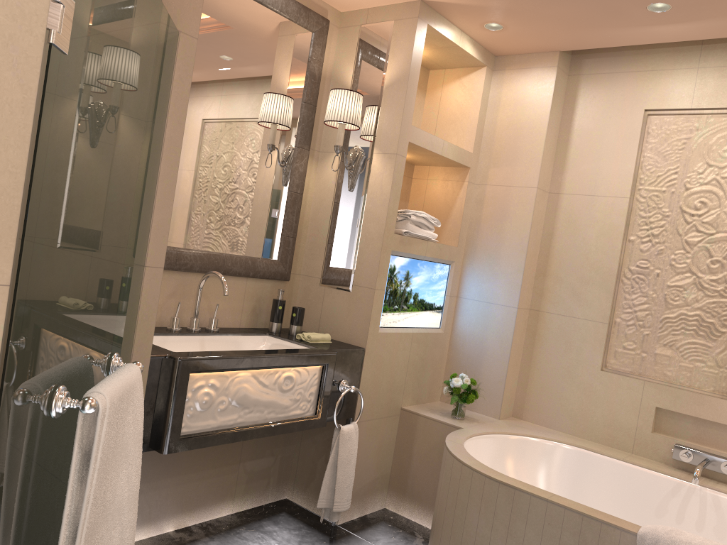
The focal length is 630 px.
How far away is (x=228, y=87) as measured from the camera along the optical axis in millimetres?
2729

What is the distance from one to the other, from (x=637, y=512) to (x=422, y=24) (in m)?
2.43

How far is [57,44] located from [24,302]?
1.69 meters

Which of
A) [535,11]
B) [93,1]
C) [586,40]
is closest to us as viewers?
[93,1]

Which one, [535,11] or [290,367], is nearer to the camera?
[290,367]

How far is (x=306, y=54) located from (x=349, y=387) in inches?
63.1

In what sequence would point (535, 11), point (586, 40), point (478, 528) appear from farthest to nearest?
point (586, 40) > point (535, 11) > point (478, 528)

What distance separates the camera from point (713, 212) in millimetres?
2937

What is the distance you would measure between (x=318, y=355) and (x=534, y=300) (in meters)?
1.38

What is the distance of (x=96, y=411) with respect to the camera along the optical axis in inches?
49.6

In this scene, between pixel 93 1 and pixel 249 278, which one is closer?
pixel 93 1

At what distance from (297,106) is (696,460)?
2475 mm

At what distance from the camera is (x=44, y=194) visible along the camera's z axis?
8.09ft

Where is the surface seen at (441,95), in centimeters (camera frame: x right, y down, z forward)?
(45, -102, 363)

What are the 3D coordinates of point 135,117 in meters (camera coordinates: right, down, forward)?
(-0.87, -0.59, 2.40)

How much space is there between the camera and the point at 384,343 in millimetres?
3073

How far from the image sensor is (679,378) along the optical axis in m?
2.97

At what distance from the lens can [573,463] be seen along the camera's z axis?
3038 mm

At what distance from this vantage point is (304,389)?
264 cm

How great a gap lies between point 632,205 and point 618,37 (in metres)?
0.81

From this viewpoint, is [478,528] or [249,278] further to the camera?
[249,278]

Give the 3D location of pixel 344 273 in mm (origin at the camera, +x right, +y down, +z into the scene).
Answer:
(-92, 5, 3071)

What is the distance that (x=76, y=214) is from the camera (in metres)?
2.36
